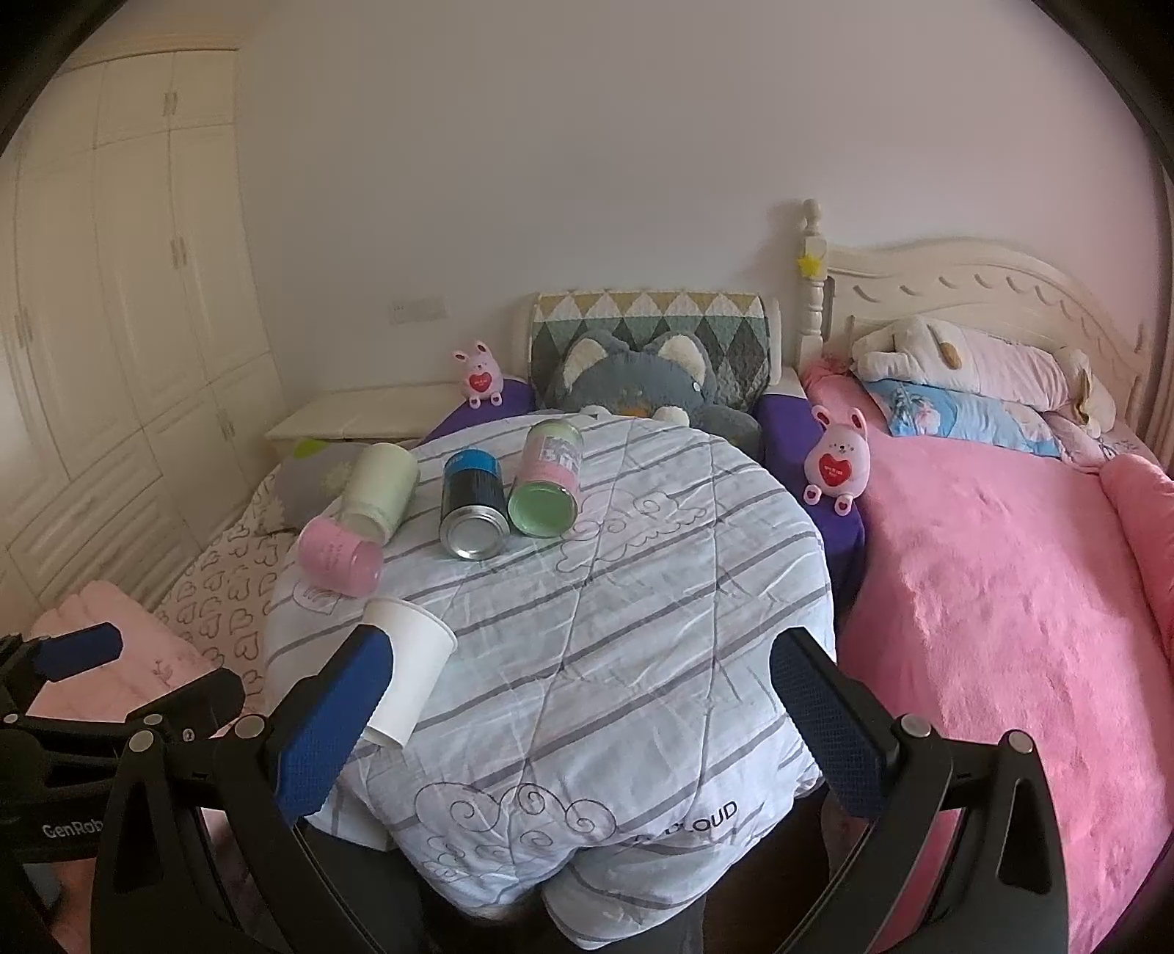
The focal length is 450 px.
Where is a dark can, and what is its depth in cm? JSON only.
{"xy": [475, 528], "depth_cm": 39.5}
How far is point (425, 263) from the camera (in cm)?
136.9
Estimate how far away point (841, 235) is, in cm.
97.5
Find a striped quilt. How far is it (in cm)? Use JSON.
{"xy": [605, 746], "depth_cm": 25.0}
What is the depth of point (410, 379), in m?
1.669
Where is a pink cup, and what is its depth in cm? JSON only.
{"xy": [336, 558], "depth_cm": 35.7}
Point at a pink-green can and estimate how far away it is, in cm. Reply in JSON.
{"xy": [544, 498], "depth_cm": 41.6}
